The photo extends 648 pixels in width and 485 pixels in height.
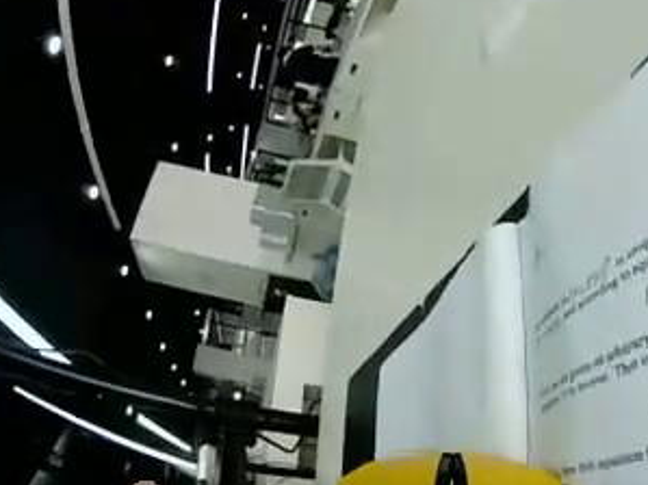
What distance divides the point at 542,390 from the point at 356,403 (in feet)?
0.88

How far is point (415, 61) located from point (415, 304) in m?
0.29

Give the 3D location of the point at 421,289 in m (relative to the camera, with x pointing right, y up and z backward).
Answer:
(0.054, -0.026, -0.252)

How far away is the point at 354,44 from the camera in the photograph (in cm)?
234.3

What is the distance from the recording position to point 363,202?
21.59 inches

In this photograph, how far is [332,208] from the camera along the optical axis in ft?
11.42

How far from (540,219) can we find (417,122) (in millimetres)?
259

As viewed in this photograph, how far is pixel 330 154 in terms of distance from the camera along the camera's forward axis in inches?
127.09

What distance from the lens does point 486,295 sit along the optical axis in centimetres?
13.4

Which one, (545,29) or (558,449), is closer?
(558,449)

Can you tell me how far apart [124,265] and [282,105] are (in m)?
2.46

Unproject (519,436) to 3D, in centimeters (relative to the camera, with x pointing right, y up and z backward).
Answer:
(4.8, -5.0, -10.2)

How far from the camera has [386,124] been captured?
521 millimetres

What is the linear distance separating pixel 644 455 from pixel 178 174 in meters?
5.03

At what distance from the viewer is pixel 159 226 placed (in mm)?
4515

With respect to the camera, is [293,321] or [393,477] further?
[293,321]

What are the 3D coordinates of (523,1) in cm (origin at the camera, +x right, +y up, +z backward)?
(9.3, 12.5, -19.3)

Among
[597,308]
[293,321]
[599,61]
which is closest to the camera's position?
[597,308]

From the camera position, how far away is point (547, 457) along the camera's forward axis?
0.09 metres

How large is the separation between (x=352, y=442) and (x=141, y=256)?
4790 millimetres

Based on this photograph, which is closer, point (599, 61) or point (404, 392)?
point (599, 61)

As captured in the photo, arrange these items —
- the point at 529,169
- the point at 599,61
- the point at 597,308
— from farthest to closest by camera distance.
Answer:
the point at 529,169 → the point at 599,61 → the point at 597,308

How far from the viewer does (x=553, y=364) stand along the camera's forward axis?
9.5 cm
